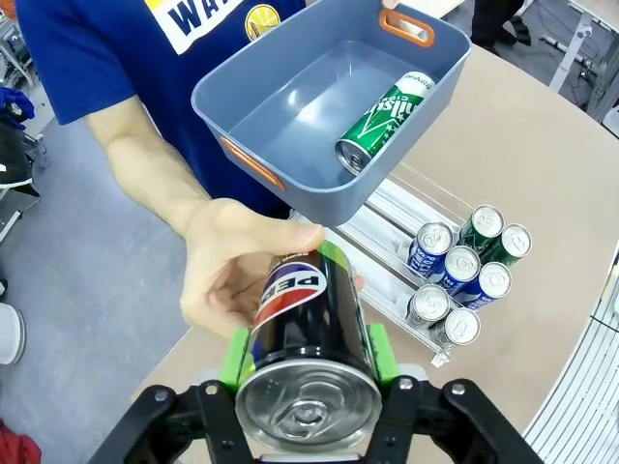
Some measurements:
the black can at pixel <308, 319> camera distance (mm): 118
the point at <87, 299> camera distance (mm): 1620
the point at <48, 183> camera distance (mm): 1992
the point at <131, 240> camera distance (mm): 1725
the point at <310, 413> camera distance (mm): 106
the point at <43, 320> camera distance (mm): 1596
